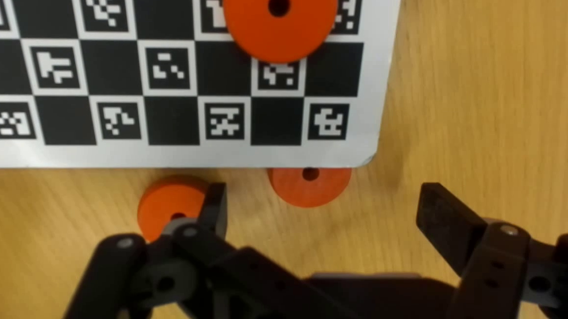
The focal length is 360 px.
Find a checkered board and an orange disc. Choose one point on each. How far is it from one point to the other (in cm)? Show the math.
Checkered board: pixel (101, 76), depth ≈ 13.1 cm
Orange disc: pixel (280, 3), depth ≈ 11.7 cm
Offset across the image ≈ 6.8 cm
Depth offset = 13.1 − 11.7 = 1.4 cm
Straight-line distance = √(offset across the image² + depth offset²) = √(6.8² + 1.4²) = 6.9 cm
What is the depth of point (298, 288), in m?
0.082
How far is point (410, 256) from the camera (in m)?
0.195
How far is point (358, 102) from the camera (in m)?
0.137
